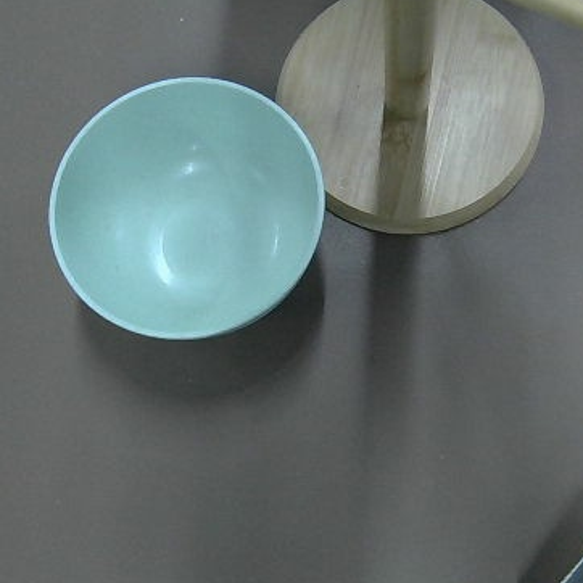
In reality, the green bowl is 5 inches wide.
